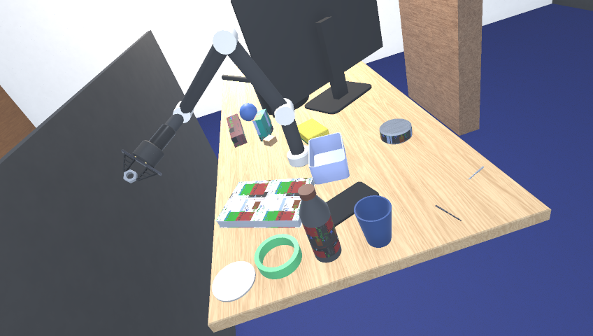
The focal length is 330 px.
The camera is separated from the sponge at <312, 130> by 102 cm.
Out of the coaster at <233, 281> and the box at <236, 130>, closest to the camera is the coaster.
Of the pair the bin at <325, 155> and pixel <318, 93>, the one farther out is pixel <318, 93>.
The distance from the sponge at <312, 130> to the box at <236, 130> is 29 cm.
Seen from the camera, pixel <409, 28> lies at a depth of 246 cm.
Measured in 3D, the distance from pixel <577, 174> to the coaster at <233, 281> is 193 cm.
